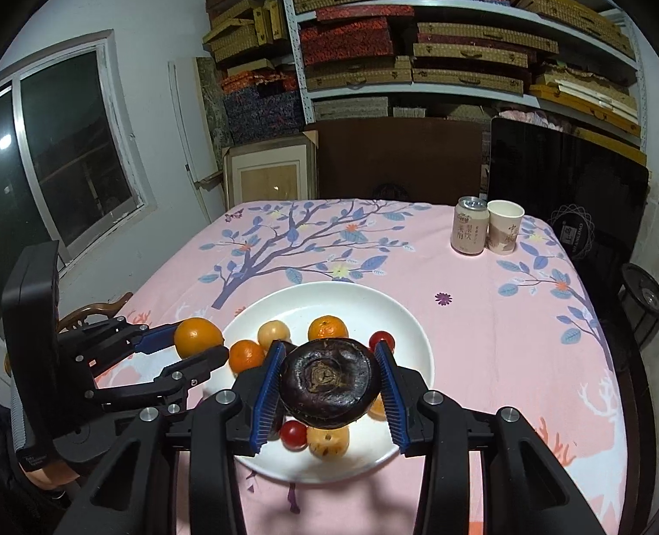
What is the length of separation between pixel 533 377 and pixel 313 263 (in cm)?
39.4

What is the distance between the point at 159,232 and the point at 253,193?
1.987 feet

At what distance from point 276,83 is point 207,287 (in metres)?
1.549

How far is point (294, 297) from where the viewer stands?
0.368 m

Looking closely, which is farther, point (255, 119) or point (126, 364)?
point (255, 119)

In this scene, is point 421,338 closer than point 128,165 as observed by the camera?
Yes

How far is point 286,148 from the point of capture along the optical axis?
4.415ft

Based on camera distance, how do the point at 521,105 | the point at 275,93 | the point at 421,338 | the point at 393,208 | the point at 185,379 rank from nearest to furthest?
the point at 185,379 → the point at 421,338 → the point at 393,208 → the point at 521,105 → the point at 275,93

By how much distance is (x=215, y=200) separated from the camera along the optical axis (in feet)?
5.309

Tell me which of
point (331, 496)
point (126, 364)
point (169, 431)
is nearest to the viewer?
point (169, 431)

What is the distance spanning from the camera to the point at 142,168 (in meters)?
1.103

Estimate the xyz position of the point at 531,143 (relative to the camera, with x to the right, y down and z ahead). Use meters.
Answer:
(0.865, -0.549, 0.807)

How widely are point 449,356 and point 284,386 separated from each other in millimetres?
256

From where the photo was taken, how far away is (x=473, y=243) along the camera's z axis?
0.417 m

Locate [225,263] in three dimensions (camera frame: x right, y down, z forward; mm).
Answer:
(-213, -9, 516)

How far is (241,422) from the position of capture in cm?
6.5

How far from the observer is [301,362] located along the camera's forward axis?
0.102m

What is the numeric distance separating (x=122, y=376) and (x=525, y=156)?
1.461 m

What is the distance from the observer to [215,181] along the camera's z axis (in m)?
1.582

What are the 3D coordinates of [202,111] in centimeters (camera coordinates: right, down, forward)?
(-79.3, -98.5, 131.9)

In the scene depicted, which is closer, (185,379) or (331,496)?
(185,379)

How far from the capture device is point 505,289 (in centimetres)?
35.0

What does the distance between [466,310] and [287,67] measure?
2012 mm
